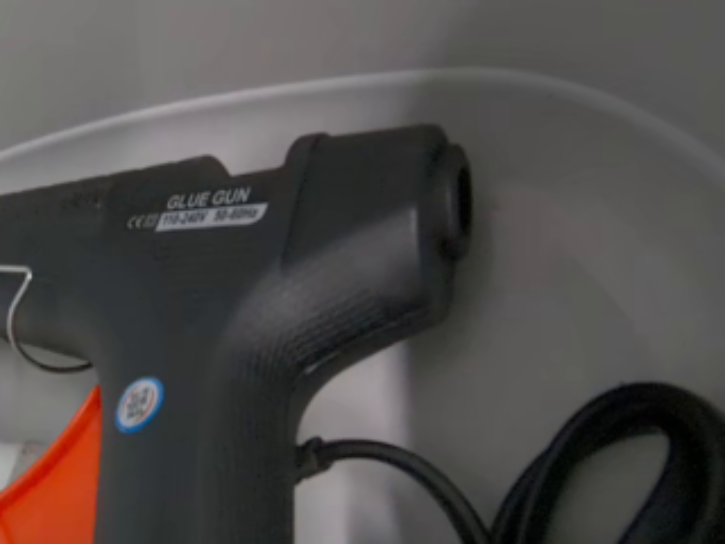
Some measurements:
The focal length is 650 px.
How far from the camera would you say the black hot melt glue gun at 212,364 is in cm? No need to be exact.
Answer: 11
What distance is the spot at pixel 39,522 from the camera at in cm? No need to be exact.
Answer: 11
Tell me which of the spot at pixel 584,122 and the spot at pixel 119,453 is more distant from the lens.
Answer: spot at pixel 584,122
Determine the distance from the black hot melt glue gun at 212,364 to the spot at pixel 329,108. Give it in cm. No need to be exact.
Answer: 7
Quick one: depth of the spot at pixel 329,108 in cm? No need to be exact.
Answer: 16
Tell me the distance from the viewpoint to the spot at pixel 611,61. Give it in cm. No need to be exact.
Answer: 13
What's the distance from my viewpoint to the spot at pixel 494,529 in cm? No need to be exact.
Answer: 13
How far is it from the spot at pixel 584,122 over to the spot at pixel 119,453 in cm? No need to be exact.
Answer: 10
